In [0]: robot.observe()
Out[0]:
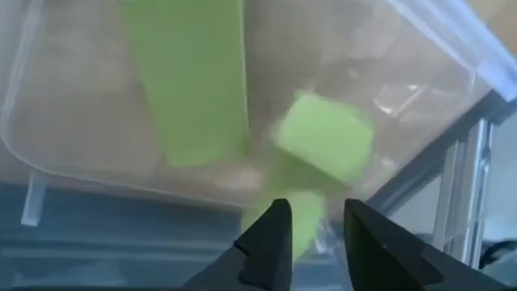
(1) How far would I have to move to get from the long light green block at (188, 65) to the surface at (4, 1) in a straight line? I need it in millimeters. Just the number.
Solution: 50
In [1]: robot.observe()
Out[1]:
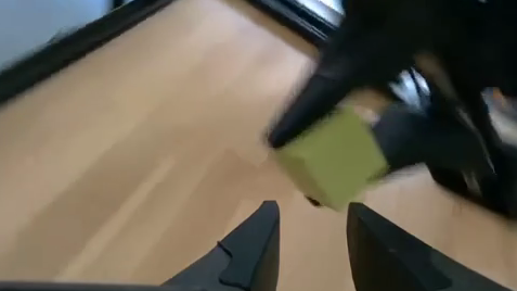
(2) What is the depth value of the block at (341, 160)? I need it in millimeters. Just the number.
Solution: 140
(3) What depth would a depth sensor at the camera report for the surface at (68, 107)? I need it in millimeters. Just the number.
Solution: 365
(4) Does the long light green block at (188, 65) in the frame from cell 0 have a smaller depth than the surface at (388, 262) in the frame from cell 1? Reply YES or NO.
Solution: NO.
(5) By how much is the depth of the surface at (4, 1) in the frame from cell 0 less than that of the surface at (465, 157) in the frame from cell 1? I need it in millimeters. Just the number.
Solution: 60
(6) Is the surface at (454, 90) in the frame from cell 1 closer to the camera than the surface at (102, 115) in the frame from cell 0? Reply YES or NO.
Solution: NO.
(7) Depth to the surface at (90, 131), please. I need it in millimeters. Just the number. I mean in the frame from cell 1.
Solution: 359
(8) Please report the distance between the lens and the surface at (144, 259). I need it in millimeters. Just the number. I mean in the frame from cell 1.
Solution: 306
